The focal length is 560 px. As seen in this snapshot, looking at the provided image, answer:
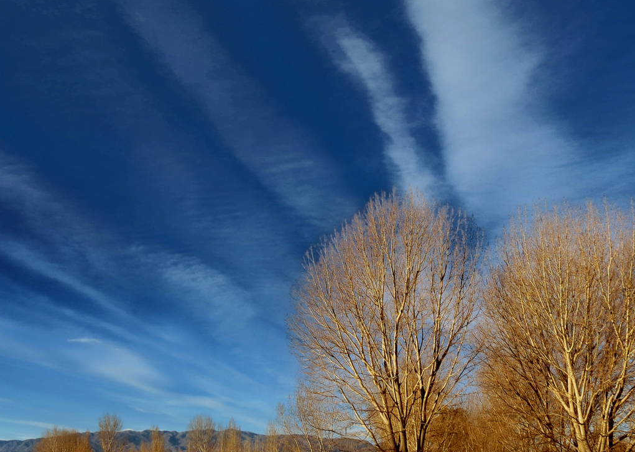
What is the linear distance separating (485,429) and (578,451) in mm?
16061

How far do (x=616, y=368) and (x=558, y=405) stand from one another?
180 inches

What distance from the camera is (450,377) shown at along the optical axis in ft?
78.3

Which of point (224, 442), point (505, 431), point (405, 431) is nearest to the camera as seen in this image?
point (405, 431)

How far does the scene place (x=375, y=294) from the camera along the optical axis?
24292 mm

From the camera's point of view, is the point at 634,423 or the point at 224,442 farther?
the point at 224,442

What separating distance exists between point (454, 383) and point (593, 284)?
7.35 m

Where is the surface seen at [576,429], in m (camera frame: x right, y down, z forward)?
(11.17, 8.81, 24.10)

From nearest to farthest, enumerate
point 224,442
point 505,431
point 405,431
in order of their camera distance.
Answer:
point 405,431 → point 505,431 → point 224,442

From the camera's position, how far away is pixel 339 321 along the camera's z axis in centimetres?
2459

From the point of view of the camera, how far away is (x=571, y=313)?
82.2 feet

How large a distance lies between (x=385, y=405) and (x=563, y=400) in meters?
8.22

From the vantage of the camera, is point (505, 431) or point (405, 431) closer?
point (405, 431)

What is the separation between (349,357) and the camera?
79.6 feet

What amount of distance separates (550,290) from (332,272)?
974 cm

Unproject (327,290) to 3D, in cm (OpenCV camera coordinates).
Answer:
(44, 293, 2504)

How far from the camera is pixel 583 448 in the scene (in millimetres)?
23641

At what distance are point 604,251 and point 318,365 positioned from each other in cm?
1345

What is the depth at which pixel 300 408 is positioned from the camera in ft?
150

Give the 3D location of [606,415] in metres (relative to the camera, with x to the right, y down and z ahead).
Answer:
(12.19, 8.02, 23.64)

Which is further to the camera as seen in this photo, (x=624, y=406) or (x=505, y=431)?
(x=505, y=431)

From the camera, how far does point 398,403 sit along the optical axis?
934 inches

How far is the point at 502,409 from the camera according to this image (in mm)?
29081
